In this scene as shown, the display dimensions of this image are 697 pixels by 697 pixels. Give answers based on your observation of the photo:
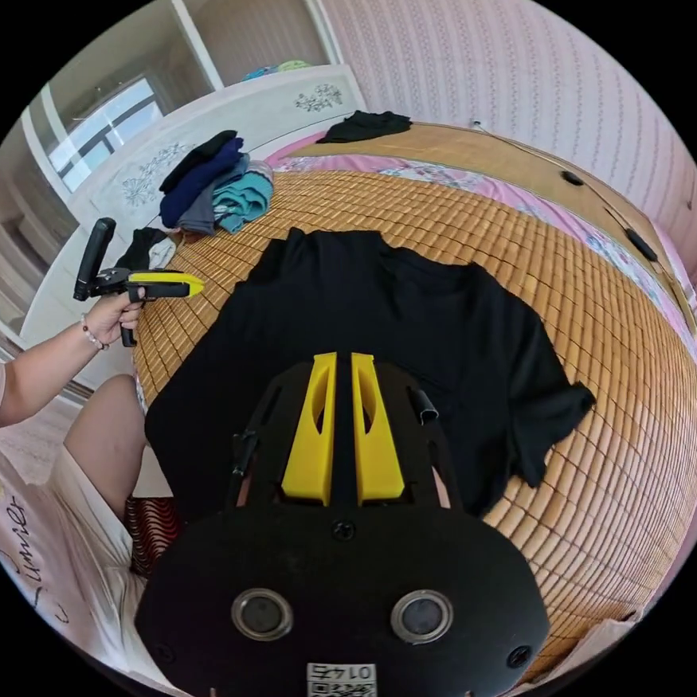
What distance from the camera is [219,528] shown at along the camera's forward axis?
39mm

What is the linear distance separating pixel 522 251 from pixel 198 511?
71.6 cm

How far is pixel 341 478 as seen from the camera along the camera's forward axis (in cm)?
22.4

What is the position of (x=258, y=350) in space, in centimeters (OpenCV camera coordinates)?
(-14.0, 0.2, 33.0)

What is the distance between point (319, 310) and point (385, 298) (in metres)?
0.102

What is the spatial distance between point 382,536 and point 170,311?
0.627 m

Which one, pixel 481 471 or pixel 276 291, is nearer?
pixel 481 471

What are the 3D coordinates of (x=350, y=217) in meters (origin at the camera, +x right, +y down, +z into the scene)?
(0.004, -0.304, 0.469)

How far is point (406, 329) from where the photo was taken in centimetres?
30.0

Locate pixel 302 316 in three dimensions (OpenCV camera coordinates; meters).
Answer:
(-0.072, -0.050, 0.342)

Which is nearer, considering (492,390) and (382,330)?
(492,390)

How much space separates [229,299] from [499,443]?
484mm

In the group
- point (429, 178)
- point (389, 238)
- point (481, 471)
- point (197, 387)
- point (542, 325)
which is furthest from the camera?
point (429, 178)

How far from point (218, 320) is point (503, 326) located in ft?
1.546

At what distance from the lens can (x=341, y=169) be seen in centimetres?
66.5

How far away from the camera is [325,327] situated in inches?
12.77

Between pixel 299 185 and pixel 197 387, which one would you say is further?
pixel 299 185

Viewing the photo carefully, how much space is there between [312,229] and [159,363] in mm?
451

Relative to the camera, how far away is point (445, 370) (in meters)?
0.262

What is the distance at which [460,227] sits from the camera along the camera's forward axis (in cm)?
39.2

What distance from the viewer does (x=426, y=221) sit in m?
0.417

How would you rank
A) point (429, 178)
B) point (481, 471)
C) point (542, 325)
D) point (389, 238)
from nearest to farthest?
point (481, 471), point (542, 325), point (389, 238), point (429, 178)

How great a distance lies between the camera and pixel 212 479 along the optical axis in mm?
249
